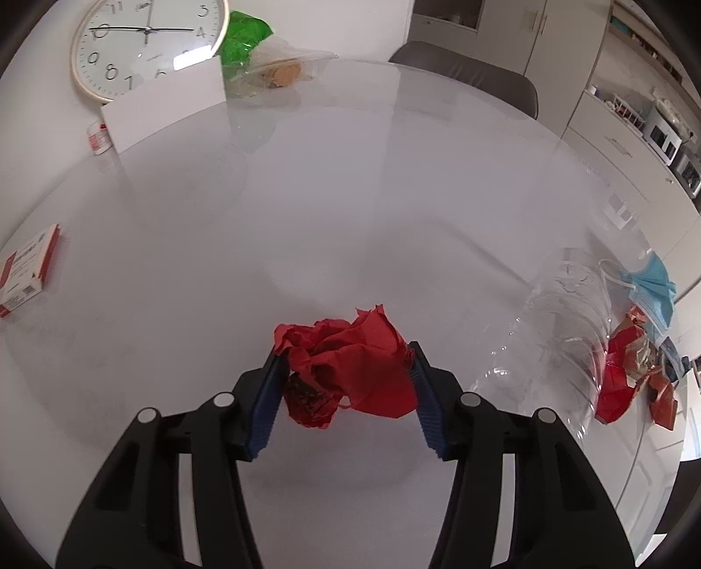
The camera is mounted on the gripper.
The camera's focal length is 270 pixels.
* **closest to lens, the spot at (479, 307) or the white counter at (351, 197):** spot at (479, 307)
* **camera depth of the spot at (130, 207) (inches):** 7
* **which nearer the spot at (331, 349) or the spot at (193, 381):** spot at (331, 349)
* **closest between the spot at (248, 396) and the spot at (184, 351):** spot at (248, 396)
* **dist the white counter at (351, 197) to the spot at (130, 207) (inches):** 8
